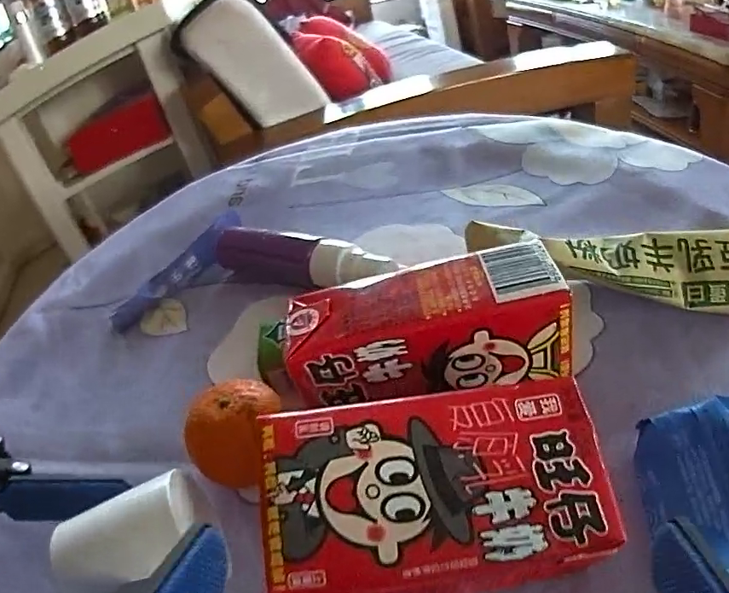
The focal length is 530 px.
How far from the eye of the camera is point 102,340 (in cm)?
28.6

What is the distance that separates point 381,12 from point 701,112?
2.369 meters

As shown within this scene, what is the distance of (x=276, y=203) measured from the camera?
33.9cm

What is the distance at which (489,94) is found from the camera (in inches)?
36.91

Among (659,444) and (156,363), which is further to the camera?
(156,363)

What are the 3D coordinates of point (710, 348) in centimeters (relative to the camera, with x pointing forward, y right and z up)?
(16.8, 13.0, -1.5)

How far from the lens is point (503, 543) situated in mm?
109

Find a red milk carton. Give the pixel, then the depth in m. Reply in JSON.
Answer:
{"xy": [440, 496], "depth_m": 0.118}

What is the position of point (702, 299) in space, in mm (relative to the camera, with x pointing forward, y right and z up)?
(173, 128, 3)

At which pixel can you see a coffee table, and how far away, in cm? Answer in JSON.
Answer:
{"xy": [668, 35], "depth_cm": 139.9}

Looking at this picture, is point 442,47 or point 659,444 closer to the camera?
point 659,444

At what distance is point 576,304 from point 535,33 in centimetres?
251.8

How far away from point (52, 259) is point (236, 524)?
8.894ft

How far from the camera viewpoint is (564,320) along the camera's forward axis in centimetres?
15.0

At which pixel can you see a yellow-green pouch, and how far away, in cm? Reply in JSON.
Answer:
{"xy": [662, 269], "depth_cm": 17.9}

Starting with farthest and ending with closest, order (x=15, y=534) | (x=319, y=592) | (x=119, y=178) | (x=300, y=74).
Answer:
1. (x=119, y=178)
2. (x=300, y=74)
3. (x=15, y=534)
4. (x=319, y=592)

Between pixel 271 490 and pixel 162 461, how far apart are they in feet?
0.347

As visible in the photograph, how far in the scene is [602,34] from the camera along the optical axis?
1.698m

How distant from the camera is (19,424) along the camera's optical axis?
9.80 inches

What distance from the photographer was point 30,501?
0.165m
